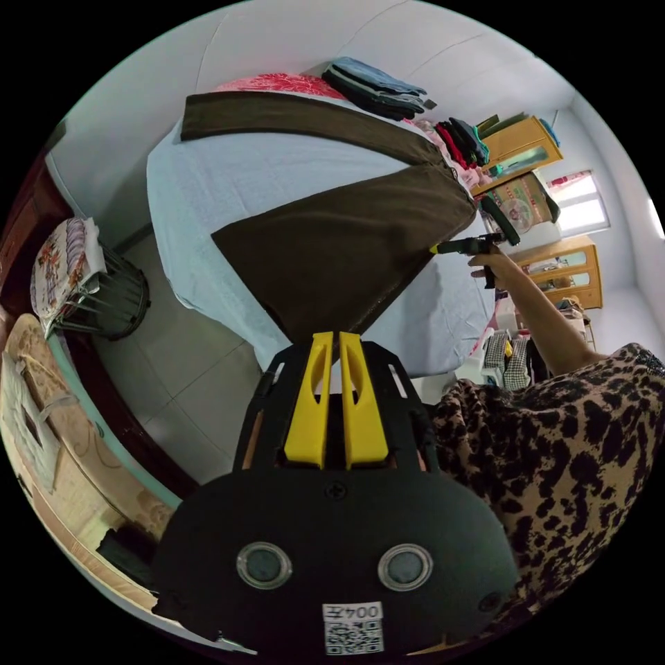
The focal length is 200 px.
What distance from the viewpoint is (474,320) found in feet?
1.771

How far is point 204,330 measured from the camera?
35.83 inches

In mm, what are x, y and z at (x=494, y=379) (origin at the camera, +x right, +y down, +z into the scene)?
(1210, 308, 1172)

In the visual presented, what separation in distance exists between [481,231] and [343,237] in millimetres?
858

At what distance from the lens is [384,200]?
378mm

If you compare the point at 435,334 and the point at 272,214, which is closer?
the point at 272,214

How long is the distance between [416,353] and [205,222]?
1.464 ft

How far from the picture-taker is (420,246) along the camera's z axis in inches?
16.52

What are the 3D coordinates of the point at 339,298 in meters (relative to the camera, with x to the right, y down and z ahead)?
(0.006, -0.062, 0.300)

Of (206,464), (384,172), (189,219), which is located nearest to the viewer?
(189,219)

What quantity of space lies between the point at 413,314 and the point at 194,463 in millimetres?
1276

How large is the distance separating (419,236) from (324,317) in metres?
0.347

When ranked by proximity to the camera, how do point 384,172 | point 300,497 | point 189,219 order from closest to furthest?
point 300,497 < point 189,219 < point 384,172

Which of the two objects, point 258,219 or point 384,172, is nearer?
point 258,219

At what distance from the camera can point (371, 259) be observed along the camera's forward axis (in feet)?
1.113

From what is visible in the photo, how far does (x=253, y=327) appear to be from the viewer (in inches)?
9.98

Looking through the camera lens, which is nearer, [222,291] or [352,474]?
[352,474]

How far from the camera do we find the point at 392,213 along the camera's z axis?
0.384 m

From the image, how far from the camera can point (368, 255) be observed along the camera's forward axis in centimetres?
33.6

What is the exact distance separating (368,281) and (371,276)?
0.53 inches

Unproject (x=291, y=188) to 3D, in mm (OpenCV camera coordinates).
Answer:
(-78, -265, 280)

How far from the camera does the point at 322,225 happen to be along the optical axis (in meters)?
0.294

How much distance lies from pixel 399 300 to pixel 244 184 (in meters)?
0.354
